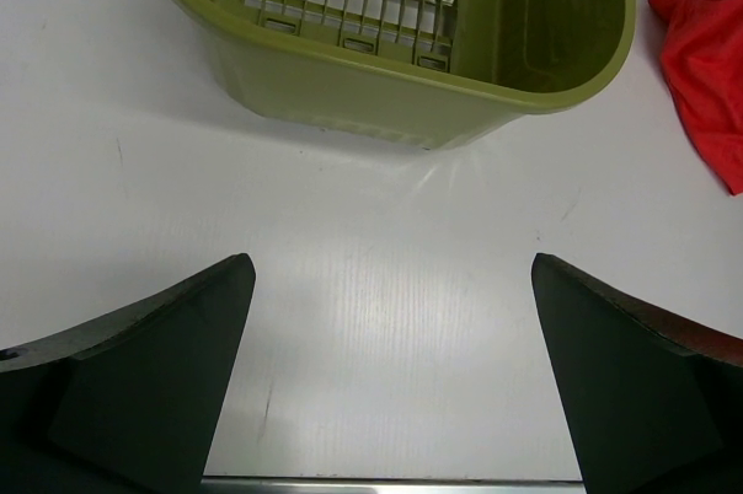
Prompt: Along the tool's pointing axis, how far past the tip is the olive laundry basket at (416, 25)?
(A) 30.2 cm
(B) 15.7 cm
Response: (A)

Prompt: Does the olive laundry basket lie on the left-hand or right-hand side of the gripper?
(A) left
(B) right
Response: (B)

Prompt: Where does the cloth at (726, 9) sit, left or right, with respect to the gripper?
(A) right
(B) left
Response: (A)

